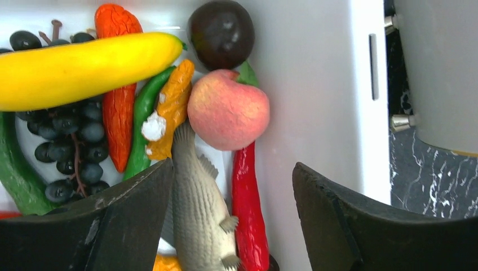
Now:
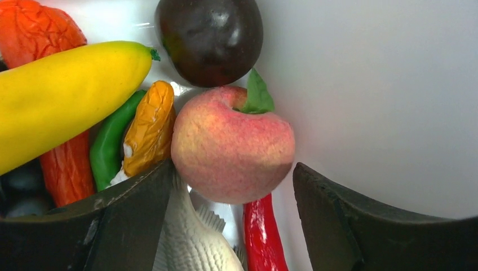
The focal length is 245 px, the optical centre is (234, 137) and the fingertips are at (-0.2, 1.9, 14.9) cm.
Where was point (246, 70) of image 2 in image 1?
[241, 60]
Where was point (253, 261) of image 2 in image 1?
[237, 201]
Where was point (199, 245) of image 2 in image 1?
[197, 183]
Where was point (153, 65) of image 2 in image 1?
[182, 51]
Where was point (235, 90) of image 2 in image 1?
[233, 72]
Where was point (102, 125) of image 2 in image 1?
[146, 84]
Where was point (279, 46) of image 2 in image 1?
[264, 46]
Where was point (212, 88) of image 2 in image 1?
[219, 69]
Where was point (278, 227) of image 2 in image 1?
[255, 173]
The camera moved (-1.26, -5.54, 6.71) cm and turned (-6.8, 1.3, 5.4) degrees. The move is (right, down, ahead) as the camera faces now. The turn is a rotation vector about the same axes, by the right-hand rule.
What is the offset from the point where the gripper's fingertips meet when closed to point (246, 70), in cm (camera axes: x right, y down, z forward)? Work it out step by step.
Same point in image 1: (241, 60)
Lens distortion: small
With the camera's turn undone = (241, 60) rotated by (6.8, -1.3, -5.4) degrees = (227, 27)
Parallax in y = 27 - 70 = -43 px
Pixels from centre = 27 - 137 = -110 px
Depth = (focal length * move down - pixels from centre * move ahead) / parallax = (245 * (-5.54) - (-110) * 6.71) / (-43) = (-1357.3 - (-738.1)) / (-43) = -619.2 / (-43) = 14.4 cm
Right of the camera = (x - centre x) * depth / focal length = (246 - 234) * 14.4 / 245 = 0.7 cm
Down from the camera = (y - centre y) * depth / focal length = (70 - 137) * 14.4 / 245 = -3.9 cm
Offset = (right, down, depth) - fingertips = (0.7, -3.9, 14.4) - (-0.2, 1.9, 14.9) = (0.9, -5.8, -0.5) cm
Between the fingers? no
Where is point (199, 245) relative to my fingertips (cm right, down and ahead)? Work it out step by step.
Same point in image 1: (197, 183)
Lens distortion: small
With the camera's turn undone = (197, 183) rotated by (6.8, -1.3, -5.4) degrees = (195, 157)
Parallax in y = 157 - 245 = -88 px
Pixels from centre = 157 - 137 = 20 px
Depth = (focal length * move down - pixels from centre * move ahead) / parallax = (245 * (-5.54) - 20 * 6.71) / (-88) = (-1357.3 - 134.2) / (-88) = -1491.5 / (-88) = 16.9 cm
Right of the camera = (x - centre x) * depth / focal length = (199 - 234) * 16.9 / 245 = -2.4 cm
Down from the camera = (y - centre y) * depth / focal length = (245 - 137) * 16.9 / 245 = 7.4 cm
Offset = (right, down, depth) - fingertips = (-2.4, 7.4, 16.9) - (-0.2, 1.9, 14.9) = (-2.2, 5.5, 2.0) cm
Between the fingers? no
